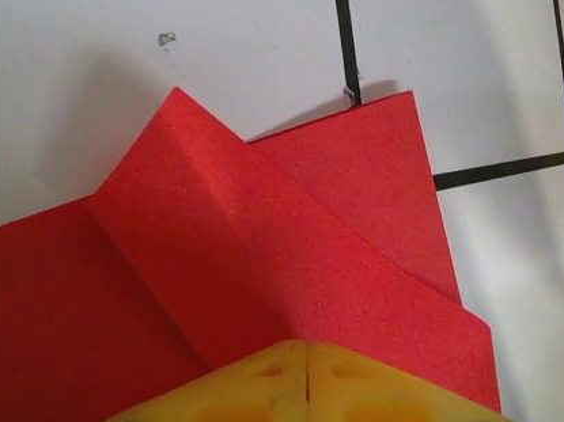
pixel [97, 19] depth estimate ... 79 millimeters
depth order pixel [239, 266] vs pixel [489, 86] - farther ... Pixel [489, 86]
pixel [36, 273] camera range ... 73 millimeters
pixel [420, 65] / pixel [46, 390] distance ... 101 millimeters
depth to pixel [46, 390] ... 74 millimeters
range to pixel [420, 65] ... 125 millimeters
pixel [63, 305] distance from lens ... 75 millimeters
